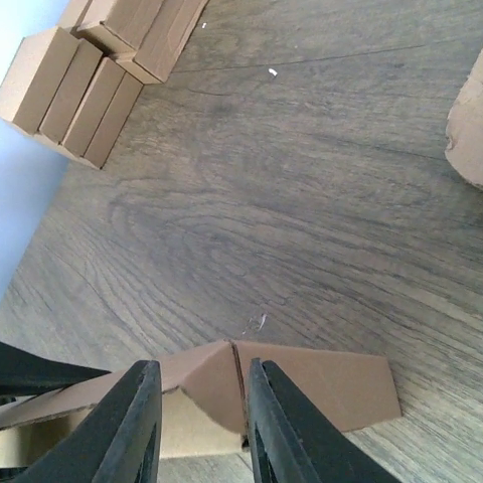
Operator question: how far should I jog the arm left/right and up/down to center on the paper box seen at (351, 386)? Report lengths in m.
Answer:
right: 0.064 m, down: 0.058 m
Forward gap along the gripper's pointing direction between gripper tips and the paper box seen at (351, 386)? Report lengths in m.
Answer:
about 0.056 m
